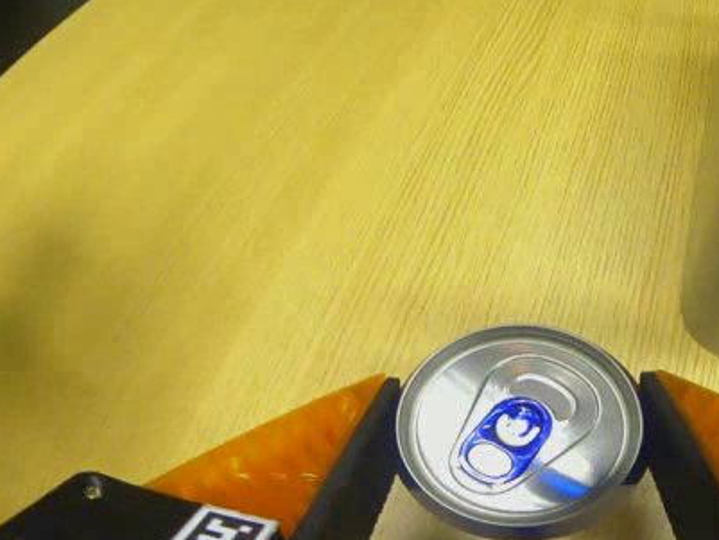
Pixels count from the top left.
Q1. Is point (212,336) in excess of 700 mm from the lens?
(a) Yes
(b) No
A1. b

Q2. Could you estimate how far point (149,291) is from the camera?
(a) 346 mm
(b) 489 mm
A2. a

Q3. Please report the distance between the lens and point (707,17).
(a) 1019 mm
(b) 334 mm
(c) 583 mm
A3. b

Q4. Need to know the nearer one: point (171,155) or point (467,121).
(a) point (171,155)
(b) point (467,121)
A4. b

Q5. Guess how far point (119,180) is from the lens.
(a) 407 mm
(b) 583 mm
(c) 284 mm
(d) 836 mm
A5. a

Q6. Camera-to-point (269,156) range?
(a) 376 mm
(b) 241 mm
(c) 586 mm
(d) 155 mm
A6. a

